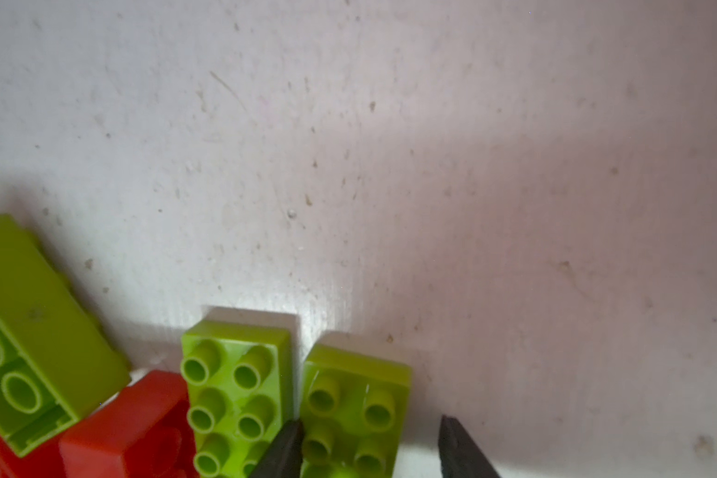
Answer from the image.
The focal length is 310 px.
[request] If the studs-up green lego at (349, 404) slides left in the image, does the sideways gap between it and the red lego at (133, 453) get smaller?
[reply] Yes.
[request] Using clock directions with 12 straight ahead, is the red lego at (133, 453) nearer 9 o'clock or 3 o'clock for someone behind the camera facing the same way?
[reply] 9 o'clock.
